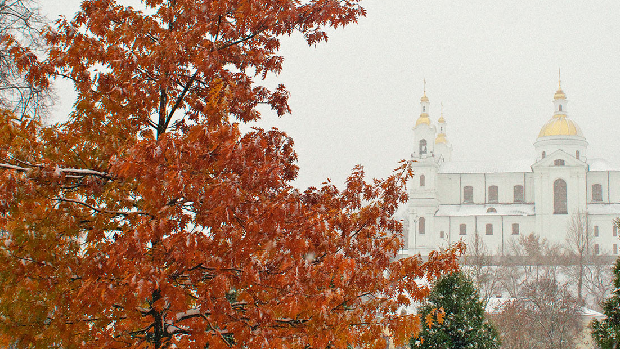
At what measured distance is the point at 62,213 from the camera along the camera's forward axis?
6.37m

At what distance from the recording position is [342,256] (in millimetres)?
5649

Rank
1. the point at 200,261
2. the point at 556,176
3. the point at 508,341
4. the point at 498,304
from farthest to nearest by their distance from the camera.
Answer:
1. the point at 556,176
2. the point at 498,304
3. the point at 508,341
4. the point at 200,261

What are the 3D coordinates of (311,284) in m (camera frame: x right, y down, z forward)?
(0.03, 0.99, 5.62)

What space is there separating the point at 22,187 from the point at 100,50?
1918 mm

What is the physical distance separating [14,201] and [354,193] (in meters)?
3.35

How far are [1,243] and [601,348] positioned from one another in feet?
25.0

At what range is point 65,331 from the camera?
6.03 m

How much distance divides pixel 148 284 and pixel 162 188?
779mm

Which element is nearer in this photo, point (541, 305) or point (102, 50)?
point (102, 50)

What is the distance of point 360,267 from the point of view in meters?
6.34

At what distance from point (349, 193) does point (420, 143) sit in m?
63.7

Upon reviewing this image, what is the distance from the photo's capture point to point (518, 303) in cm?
2275

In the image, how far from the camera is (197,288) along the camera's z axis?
5.77 m

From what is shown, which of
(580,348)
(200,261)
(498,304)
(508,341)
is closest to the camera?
(200,261)

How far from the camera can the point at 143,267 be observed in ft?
17.1

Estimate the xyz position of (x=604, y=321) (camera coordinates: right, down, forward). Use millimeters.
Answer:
(4362, 2189, 8749)

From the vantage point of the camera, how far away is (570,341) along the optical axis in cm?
2184

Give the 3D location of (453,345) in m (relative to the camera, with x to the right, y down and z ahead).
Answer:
(2.39, 2.83, 10.10)

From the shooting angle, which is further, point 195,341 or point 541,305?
point 541,305

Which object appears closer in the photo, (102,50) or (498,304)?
(102,50)

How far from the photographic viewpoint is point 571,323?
77.8 feet

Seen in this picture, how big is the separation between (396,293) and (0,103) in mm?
10907
